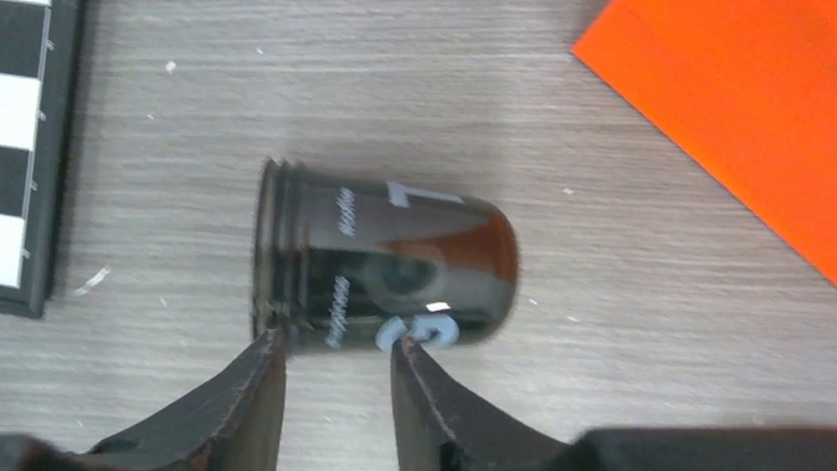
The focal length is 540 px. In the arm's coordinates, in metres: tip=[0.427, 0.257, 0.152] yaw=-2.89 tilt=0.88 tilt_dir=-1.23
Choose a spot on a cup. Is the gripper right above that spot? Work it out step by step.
Cup: at (388, 275)
Going straight down, the gripper lands at: (355, 330)
Error right in the picture: about 0.013 m
Error up in the picture: about 0.022 m
Picture right, in the arm's axes = (cos(yaw), sin(yaw)) = (cos(-2.89), sin(-2.89)) = (-0.969, -0.249)
Picture up, in the arm's axes = (-sin(yaw), cos(yaw)) = (0.249, -0.969)
Move = error right * picture right + error up * picture up = 0.013 * (-0.969, -0.249) + 0.022 * (0.249, -0.969) = (-0.007, -0.025) m
New position = tip + move = (0.427, 0.257) + (-0.007, -0.025) = (0.420, 0.232) m
Length of the move = sqrt((-0.007)^2 + (-0.025)^2) = 0.026 m
Lined up (within 0.02 m)? 0.026 >= 0.02, so no
